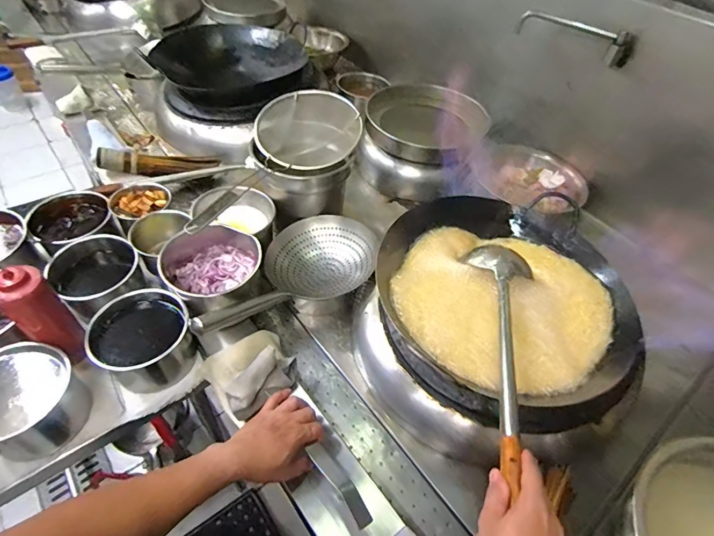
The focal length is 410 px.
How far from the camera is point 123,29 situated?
64.25 inches

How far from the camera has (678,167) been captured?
1.082 m

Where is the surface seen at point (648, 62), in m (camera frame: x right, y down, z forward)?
(0.727, -0.513, 1.028)

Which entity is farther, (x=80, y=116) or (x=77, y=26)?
(x=77, y=26)

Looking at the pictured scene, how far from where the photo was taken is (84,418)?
0.697m

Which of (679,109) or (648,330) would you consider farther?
(679,109)

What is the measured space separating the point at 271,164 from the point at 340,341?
1.318 ft

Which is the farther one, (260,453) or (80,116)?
(80,116)

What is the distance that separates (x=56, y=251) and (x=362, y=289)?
60.5 centimetres

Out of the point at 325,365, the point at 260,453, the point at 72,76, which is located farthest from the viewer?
the point at 72,76

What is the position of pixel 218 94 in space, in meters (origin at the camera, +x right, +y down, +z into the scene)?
(-0.388, -0.486, 1.159)

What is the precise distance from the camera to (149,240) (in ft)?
2.870

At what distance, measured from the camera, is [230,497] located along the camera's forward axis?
1.302 m

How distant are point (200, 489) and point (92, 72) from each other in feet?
4.910

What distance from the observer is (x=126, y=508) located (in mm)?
418

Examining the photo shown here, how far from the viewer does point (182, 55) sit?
1270 mm

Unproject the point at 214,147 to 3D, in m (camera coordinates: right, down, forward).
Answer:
(-0.405, -0.343, 1.173)

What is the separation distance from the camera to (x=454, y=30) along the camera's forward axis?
1488 mm

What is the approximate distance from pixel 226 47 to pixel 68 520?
53.55 inches

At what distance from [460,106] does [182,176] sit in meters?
0.733

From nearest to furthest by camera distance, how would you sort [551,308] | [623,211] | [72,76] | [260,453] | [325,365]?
[260,453] < [551,308] < [325,365] < [623,211] < [72,76]

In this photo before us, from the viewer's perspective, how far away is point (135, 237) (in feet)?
2.804

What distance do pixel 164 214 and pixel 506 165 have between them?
77.0 centimetres
